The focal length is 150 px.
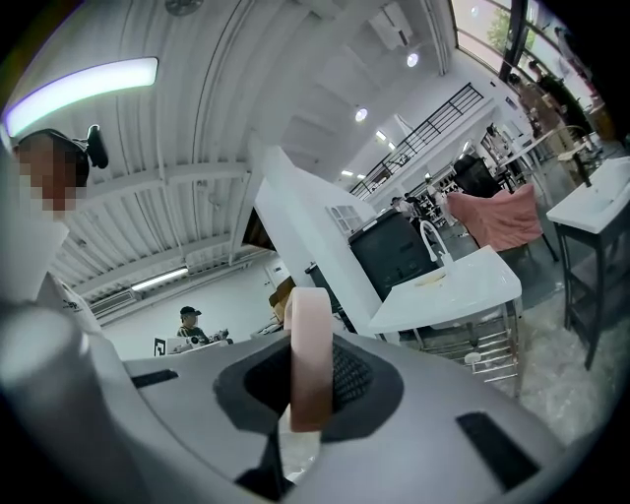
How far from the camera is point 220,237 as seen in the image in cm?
274.2

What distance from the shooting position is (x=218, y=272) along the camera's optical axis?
3612 mm

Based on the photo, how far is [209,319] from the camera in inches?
123.95

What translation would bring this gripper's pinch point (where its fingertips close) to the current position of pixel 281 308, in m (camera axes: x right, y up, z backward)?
(-0.470, -0.738, -1.906)

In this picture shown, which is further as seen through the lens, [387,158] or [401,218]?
[387,158]

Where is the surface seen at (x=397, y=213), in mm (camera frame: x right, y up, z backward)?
(655, 317, -1073)

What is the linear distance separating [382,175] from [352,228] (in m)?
4.624

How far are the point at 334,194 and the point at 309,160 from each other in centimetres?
254.2

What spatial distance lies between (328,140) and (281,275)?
4830 millimetres

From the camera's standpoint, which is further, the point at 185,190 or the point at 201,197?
the point at 201,197

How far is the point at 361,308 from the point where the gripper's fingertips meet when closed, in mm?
1091

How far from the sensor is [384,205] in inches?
218.77

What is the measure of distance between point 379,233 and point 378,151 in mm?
6153

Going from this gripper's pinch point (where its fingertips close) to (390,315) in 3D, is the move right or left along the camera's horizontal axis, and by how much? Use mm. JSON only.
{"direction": "right", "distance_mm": 403}

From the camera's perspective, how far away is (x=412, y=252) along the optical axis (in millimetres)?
1041

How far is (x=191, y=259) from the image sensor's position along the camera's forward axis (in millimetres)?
2769

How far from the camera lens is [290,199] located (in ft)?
4.073

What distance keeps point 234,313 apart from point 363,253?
382.4 centimetres

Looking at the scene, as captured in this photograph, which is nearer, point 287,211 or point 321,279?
point 287,211

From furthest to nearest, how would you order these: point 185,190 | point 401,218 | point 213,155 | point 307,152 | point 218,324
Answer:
point 307,152 → point 218,324 → point 185,190 → point 213,155 → point 401,218

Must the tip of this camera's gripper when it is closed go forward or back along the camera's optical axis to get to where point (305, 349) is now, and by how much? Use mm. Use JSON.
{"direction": "back", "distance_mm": 20}

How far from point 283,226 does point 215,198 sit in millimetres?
1131

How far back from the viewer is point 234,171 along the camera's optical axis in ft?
4.977

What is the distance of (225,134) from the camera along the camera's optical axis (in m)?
1.197

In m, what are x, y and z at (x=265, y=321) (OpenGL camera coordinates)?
(-1.402, -1.947, -3.897)

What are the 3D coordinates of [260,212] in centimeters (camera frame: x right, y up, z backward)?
(-83.6, 62.9, -217.2)

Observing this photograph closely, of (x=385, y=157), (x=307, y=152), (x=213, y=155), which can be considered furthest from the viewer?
(x=385, y=157)
